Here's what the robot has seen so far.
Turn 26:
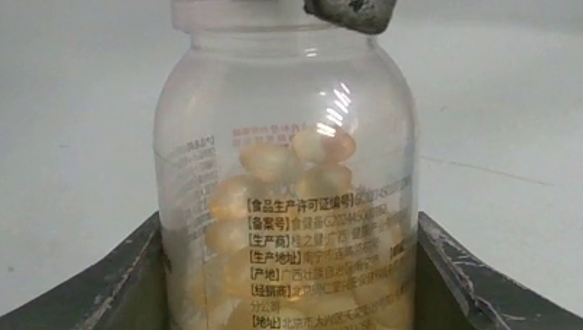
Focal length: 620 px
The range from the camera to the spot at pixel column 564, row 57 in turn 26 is 41.6 centimetres.
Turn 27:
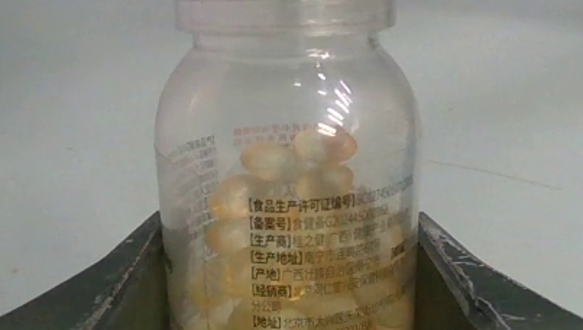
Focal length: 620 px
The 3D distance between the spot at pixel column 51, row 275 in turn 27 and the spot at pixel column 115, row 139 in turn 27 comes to 11.4 centimetres.
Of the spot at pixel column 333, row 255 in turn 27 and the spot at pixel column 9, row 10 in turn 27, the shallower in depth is the spot at pixel column 333, row 255 in turn 27.
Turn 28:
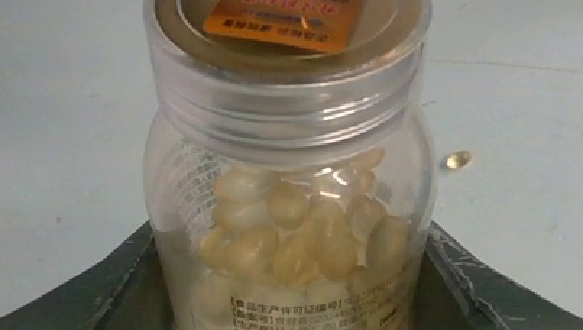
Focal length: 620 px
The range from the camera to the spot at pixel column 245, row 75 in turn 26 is 10.3 centimetres.
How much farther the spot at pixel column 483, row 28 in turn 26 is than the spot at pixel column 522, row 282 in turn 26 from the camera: 8.7 centimetres.
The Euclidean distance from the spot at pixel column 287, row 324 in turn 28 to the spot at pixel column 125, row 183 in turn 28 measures 39.1 centimetres.
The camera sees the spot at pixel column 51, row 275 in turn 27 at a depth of 45.7 centimetres.
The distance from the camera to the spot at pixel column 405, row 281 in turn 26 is 11.6 centimetres.
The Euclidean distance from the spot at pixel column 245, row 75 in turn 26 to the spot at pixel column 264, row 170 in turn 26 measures 1.6 centimetres.
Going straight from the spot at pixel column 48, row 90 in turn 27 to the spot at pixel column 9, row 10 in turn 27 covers 13.1 centimetres.
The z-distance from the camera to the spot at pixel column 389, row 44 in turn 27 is 46.4 centimetres.
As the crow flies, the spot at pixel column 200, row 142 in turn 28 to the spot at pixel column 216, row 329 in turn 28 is 3.8 centimetres.
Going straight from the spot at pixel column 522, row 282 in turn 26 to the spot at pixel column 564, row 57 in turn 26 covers 16.1 centimetres.
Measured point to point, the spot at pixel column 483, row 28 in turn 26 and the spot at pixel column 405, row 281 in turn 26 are 37.1 centimetres apart.
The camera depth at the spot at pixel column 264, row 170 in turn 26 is 10.1 centimetres.
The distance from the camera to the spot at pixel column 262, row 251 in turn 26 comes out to 10.3 centimetres.
